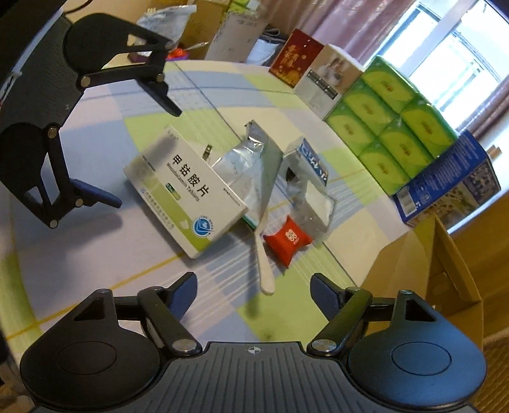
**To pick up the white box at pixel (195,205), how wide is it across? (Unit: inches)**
About 2.6 inches.

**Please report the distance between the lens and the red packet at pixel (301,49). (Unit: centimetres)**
It's roughly 51.6 centimetres from the lens.

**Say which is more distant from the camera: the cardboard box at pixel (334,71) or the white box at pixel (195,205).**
The cardboard box, it's more distant.

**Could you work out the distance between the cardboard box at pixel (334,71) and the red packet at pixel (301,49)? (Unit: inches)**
Around 4.6 inches.

